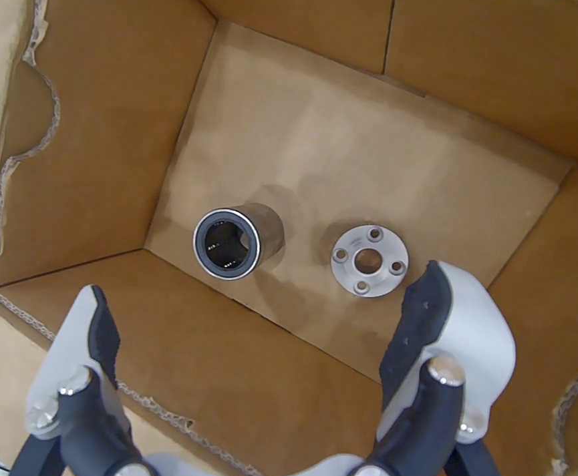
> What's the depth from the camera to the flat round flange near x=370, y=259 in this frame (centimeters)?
24.8
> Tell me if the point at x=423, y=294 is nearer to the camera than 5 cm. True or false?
False
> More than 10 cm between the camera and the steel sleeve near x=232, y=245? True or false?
True
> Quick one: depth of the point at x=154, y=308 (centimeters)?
23.7
